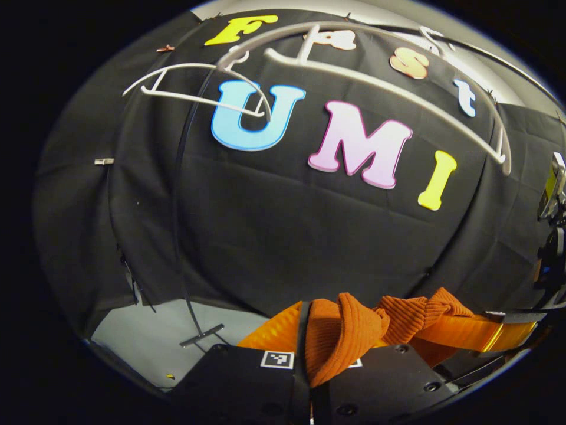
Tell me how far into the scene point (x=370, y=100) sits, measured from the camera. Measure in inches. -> It's roughly 20.3 in from the lens.
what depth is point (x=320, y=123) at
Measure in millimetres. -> I'd estimate 559 mm.
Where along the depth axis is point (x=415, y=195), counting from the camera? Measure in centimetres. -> Around 59.9 cm.
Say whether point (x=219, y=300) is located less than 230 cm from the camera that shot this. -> Yes
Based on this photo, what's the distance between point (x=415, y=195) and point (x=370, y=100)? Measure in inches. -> approx 17.9 in
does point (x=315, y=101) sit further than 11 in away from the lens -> Yes
